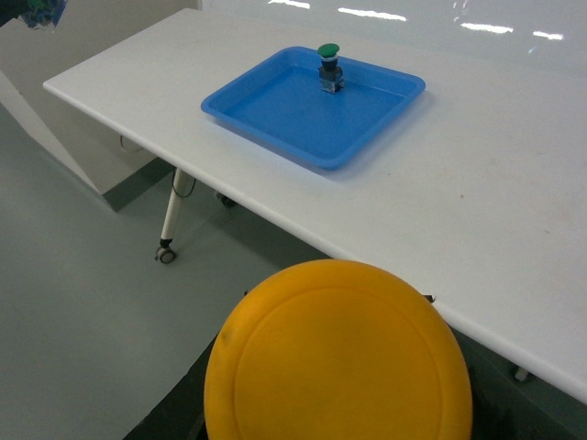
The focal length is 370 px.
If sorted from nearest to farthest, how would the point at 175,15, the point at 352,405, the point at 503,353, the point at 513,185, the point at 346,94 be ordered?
the point at 352,405 → the point at 503,353 → the point at 513,185 → the point at 346,94 → the point at 175,15

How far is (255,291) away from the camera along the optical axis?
0.228 ft

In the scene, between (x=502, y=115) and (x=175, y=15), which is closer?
(x=502, y=115)

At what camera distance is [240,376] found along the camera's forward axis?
0.063 meters

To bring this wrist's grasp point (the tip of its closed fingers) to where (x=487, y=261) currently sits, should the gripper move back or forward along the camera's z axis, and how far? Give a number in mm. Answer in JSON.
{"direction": "forward", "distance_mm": 297}

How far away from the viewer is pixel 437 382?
6.2 centimetres

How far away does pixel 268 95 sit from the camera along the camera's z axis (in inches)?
26.75

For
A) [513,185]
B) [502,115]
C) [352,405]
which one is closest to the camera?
[352,405]

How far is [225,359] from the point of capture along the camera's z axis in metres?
0.069

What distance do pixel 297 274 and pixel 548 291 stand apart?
39.4 cm

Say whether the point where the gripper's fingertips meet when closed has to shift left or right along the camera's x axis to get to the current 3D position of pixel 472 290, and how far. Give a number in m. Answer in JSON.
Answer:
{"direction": "right", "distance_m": 0.173}

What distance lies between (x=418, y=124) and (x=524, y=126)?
5.77 inches

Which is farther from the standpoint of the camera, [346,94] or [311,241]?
[346,94]

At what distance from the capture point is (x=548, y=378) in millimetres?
326

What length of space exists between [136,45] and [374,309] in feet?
3.677

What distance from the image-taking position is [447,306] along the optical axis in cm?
37.4

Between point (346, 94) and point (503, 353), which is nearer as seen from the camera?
point (503, 353)

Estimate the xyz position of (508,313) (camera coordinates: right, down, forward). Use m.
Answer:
(0.208, 0.084, 0.359)

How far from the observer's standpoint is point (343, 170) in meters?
0.521

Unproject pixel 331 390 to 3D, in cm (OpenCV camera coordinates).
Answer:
(0.6, 2.8, 6.2)

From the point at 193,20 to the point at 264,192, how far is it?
0.766 meters

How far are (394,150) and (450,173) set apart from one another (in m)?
0.086

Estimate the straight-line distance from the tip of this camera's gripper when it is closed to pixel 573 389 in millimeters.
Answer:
335

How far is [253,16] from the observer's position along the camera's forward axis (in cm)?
96.9

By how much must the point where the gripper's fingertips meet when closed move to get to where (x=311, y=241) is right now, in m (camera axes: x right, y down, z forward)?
(0.008, -0.007, 0.359)

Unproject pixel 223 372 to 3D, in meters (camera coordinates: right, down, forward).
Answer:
(-0.014, 0.026, 0.067)

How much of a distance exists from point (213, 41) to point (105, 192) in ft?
3.102
